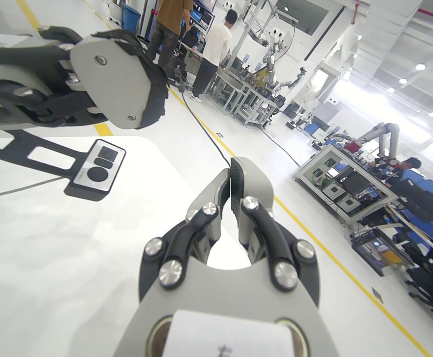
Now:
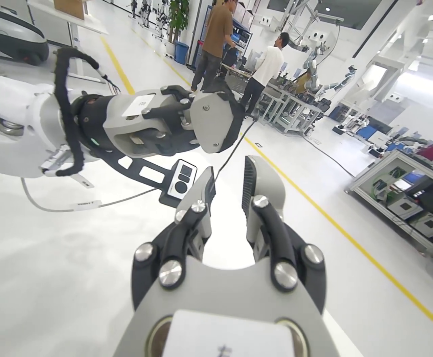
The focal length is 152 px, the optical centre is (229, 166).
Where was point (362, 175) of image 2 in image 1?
[306, 165]
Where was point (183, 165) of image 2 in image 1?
[103, 147]
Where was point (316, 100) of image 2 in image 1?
[273, 95]
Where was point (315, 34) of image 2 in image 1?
[274, 31]
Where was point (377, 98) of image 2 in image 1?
[320, 100]
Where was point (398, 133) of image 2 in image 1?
[333, 130]
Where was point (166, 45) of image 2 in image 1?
[109, 6]
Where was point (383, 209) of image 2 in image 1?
[319, 192]
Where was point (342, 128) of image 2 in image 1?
[293, 124]
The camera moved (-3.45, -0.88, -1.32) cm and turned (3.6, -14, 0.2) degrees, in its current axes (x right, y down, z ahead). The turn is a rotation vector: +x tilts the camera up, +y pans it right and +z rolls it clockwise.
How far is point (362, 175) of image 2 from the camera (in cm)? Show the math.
Match in image 1: (306, 165)
Lens distortion: small
Corrected for the turn = (306, 165) rotated by (-3.6, 14, -0.2) degrees = (361, 175)
Shift in x = 361 − 362 = -1 px, too small to triangulate
Depth by eye ≈ 250.8 cm
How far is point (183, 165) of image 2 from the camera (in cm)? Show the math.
Match in image 1: (103, 147)
Lens distortion: small
Corrected for the turn = (103, 147) rotated by (-3.6, 14, -0.2) degrees = (156, 159)
Shift in x = 156 − 183 = -27 px
Pixels from centre = 156 − 229 = -73 px
Depth = (focal length × move right − pixels from centre × move ahead) ÷ shift = (152 × (-3.45) − (-73) × (-1.32)) ÷ (-27) = (-524.4 − 96.36) ÷ (-27) = -620.76 ÷ (-27) = 23.0 cm
